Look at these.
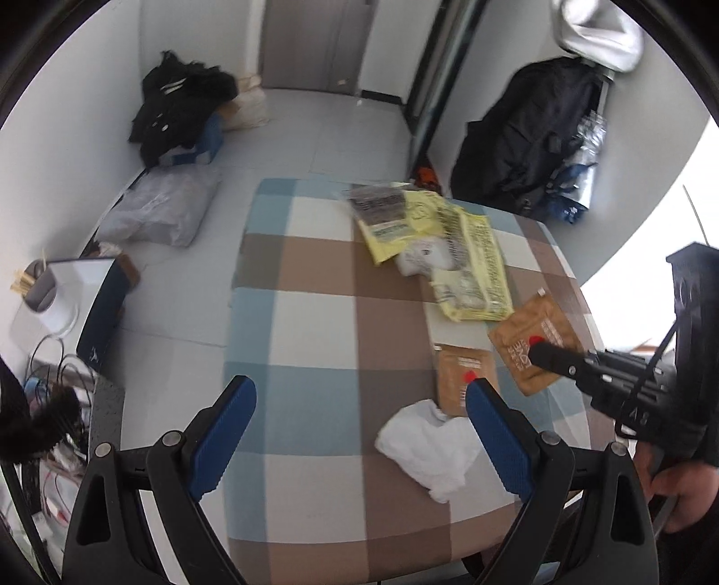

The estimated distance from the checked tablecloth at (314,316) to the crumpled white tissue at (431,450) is 133 mm.
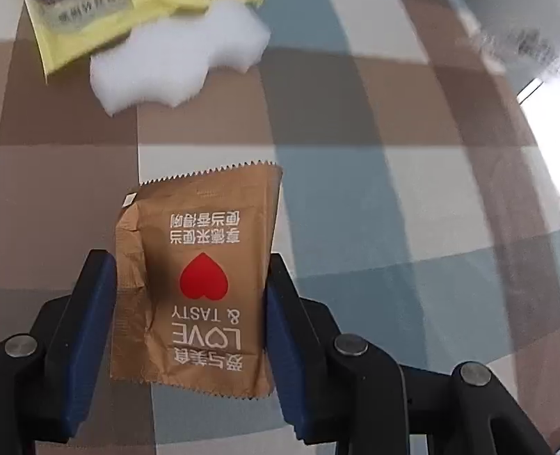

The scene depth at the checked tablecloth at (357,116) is 227 mm.
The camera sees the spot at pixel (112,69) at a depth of 160 mm.
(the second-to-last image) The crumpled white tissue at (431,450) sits 166 mm from the camera.
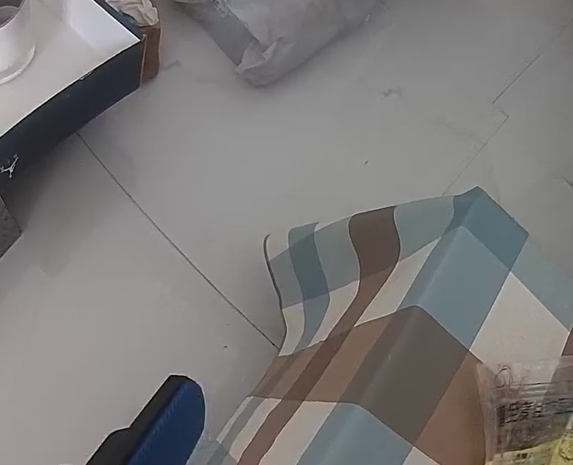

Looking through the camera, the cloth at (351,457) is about 191 mm away.
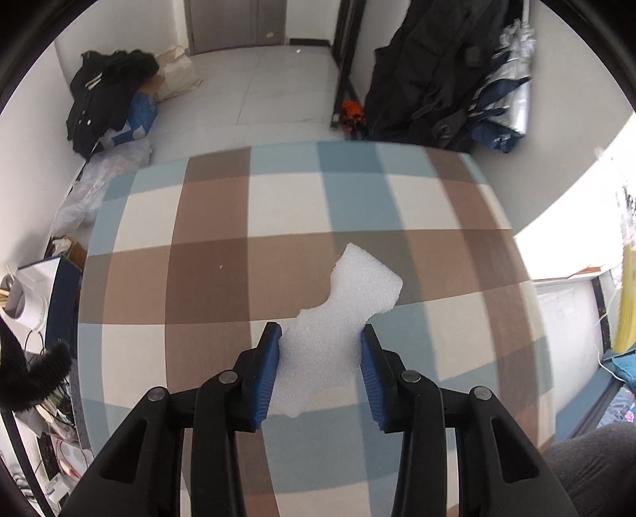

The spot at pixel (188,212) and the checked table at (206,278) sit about 63 mm from each other.
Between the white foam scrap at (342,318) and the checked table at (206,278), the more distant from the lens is the checked table.
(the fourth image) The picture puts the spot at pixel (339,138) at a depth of 869 mm.
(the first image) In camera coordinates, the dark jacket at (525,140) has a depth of 346 mm.
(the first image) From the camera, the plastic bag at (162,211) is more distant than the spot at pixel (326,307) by 406 mm.
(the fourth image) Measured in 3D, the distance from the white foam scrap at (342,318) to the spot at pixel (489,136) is 327 mm.
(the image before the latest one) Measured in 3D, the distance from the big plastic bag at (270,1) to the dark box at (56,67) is 370 mm.
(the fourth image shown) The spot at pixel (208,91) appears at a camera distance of 982 mm.
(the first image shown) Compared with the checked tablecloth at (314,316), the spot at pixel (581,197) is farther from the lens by 112 mm.
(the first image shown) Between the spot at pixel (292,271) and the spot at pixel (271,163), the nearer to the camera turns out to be the spot at pixel (292,271).
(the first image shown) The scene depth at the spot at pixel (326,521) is 138 mm.
